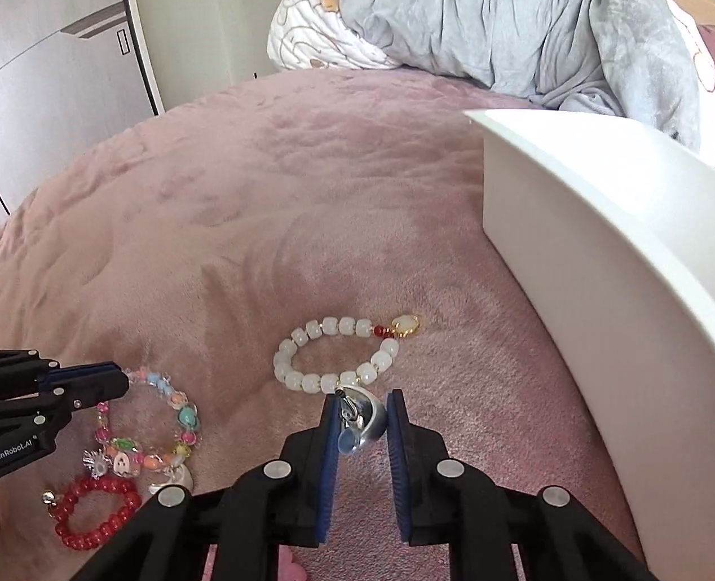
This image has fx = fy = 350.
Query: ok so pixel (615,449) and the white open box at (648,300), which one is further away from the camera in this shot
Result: pixel (615,449)
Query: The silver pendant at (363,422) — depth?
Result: Somewhere near 0.110 meters.
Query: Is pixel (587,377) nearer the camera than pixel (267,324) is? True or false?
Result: true
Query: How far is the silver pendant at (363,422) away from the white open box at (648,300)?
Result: Straight line: 0.107 meters.
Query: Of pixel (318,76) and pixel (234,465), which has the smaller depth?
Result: pixel (234,465)
